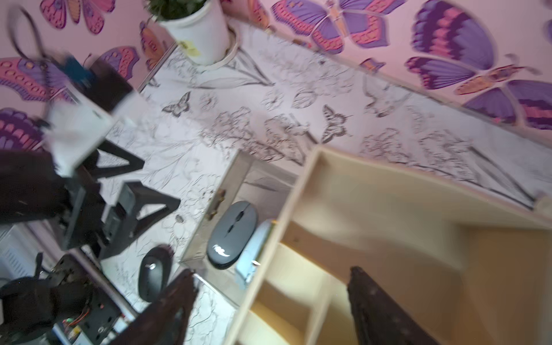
Q1. In this picture, how far from the camera is the surface at x=174, y=303?
a) 10.8 centimeters
b) 15.2 centimeters
c) 7.7 centimeters
d) 5.4 centimeters
A1. c

Q2. what depth is the surface at x=106, y=329 at
a) 11.3 centimeters
b) 39.4 centimeters
c) 21.1 centimeters
A2. b

Q3. what depth is the surface at x=385, y=51 at
a) 86.9 centimeters
b) 44.1 centimeters
c) 61.9 centimeters
A3. b

Q4. For this image, determine the depth of the surface at x=471, y=57.
a) 8.4 centimeters
b) 36.3 centimeters
c) 75.7 centimeters
d) 17.4 centimeters
A4. b

Q5. farther from camera: the surface at x=216, y=79 or the surface at x=491, y=172?
a) the surface at x=491, y=172
b) the surface at x=216, y=79
A5. b

Q6. What's the z-distance of the surface at x=466, y=90 from the camera?
a) 90.5 centimeters
b) 27.7 centimeters
c) 61.0 centimeters
d) 41.1 centimeters
A6. d

